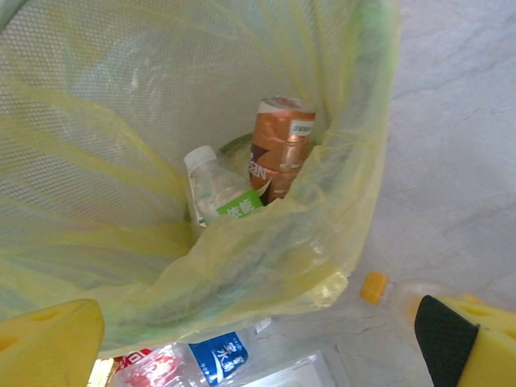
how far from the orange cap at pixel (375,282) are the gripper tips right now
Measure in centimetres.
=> 24.1
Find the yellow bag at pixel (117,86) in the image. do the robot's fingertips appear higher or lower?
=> lower
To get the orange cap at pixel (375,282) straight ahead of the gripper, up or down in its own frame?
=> down
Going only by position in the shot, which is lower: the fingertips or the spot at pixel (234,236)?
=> the fingertips
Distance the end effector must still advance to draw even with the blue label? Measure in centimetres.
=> 13.8
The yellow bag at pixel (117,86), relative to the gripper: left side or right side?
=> left
